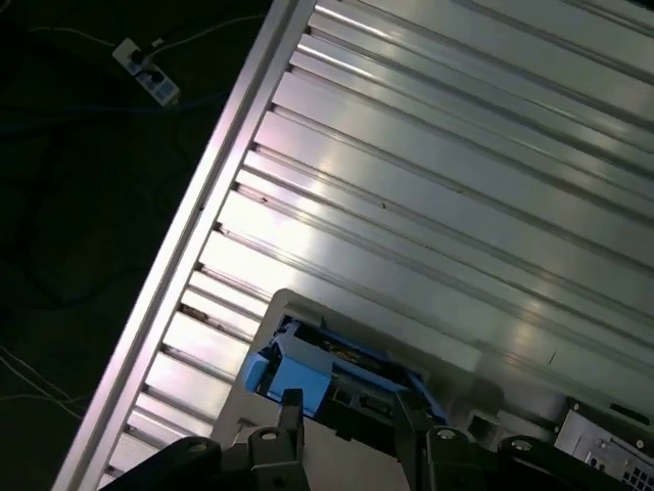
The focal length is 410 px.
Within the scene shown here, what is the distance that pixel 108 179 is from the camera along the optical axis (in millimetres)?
1207

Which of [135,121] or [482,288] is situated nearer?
[482,288]

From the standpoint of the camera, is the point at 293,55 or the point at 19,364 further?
the point at 19,364

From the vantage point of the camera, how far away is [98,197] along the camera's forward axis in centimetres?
120.7

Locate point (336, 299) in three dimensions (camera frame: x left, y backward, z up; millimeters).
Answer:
(-10, -358, -42)

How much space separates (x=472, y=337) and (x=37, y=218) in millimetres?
1327

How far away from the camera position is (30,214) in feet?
3.97

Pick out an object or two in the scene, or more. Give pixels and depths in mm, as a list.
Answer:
- disk (308, 371): 201 mm
- dark floor (93, 205): 1207 mm

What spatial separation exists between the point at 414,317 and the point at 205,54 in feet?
3.80

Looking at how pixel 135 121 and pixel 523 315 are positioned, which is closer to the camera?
pixel 523 315

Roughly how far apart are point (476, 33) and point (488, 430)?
0.34 m

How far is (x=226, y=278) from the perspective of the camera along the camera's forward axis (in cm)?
36.5

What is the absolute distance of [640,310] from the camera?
1.143ft

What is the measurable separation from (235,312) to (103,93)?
112.2cm

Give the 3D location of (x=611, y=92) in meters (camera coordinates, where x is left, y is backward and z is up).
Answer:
(-0.254, -0.355, 0.141)

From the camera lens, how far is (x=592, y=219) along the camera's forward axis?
0.35 m

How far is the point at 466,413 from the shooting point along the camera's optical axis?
0.31m

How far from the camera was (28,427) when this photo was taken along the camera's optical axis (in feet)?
3.98
